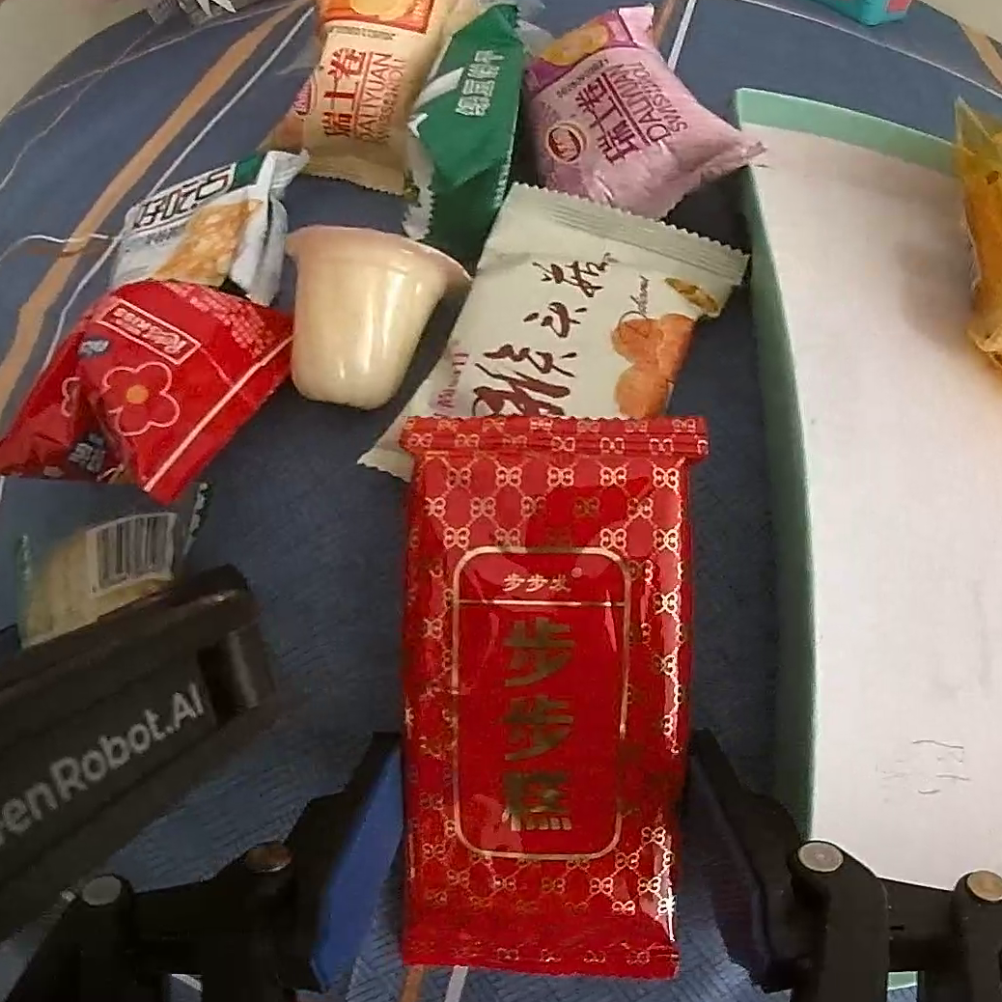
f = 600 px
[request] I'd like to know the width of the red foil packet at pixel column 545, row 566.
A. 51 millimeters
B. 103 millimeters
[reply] A. 51 millimeters
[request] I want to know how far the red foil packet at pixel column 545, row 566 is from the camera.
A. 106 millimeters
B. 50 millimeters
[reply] A. 106 millimeters
